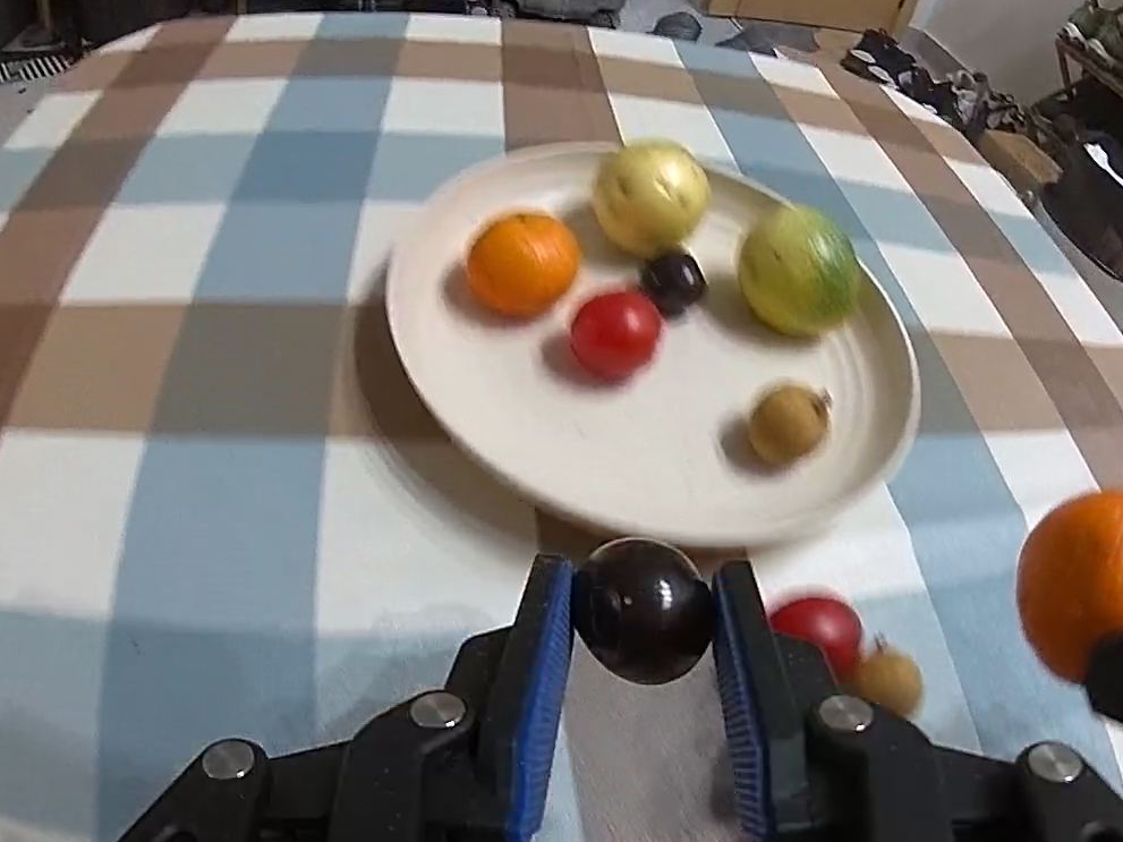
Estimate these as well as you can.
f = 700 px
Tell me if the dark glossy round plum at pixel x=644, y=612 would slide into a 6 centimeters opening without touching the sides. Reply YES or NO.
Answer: YES.
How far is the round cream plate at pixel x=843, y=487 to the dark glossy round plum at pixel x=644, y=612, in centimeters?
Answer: ~13.3 centimeters.
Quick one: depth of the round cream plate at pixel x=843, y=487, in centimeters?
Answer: ~22.5 centimeters.
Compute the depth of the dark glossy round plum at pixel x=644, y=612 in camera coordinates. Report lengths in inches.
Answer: ~4.4 inches.
